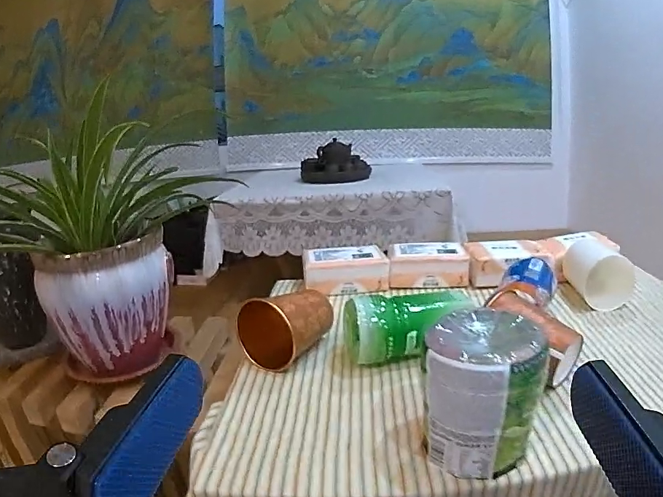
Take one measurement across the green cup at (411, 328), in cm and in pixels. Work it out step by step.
Real span ~ 6.4 cm
Opposite edges: (409, 292), (414, 357)
Span in pixels = sqrt((414 - 409)**2 + (357 - 292)**2) = 65 px
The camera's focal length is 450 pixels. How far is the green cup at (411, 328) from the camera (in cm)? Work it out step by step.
Distance from the camera = focal length * real span / span in pixels = 450 * 6.4 / 65 = 44.3 cm
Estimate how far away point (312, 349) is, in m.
0.456
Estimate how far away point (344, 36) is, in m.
1.820
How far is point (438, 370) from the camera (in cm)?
26.5
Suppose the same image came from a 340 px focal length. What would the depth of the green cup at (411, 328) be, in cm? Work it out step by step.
Distance from the camera = focal length * real span / span in pixels = 340 * 6.4 / 65 = 33.5 cm
